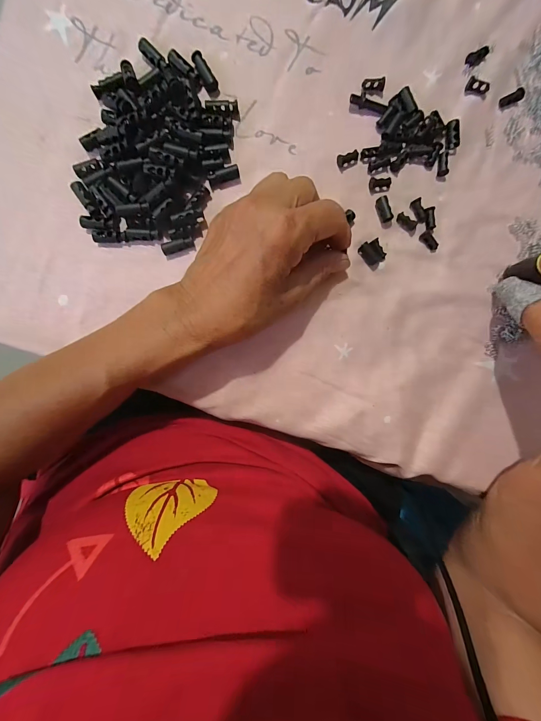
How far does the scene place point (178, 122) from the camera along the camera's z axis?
0.21 m

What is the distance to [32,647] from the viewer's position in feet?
0.40

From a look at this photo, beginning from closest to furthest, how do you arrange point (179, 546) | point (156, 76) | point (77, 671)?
point (77, 671) < point (179, 546) < point (156, 76)

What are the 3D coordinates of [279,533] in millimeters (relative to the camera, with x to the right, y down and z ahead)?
(6, 104, 175)

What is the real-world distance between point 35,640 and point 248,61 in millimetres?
369

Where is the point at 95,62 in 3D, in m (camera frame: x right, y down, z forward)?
(-0.129, -0.220, 0.214)

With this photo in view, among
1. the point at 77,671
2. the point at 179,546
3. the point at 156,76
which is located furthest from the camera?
the point at 156,76

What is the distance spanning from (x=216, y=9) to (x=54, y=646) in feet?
1.29

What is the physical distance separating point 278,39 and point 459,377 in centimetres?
30.0

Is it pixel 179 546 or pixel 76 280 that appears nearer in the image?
pixel 179 546

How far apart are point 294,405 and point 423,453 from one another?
0.393ft

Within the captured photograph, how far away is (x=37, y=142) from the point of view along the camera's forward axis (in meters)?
0.22

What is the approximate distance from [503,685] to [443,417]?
0.576 feet

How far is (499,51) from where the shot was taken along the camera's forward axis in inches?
9.04

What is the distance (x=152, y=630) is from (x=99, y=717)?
27mm

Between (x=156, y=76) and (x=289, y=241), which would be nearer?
(x=289, y=241)

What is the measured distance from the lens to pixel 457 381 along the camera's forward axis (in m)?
0.25

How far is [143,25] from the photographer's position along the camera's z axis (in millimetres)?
213

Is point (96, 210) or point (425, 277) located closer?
point (96, 210)

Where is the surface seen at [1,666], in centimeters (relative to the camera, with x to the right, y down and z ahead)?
(-11.2, 12.8, 12.1)

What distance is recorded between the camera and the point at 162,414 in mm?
276

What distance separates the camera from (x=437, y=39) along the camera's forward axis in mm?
226

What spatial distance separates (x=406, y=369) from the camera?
0.24 metres
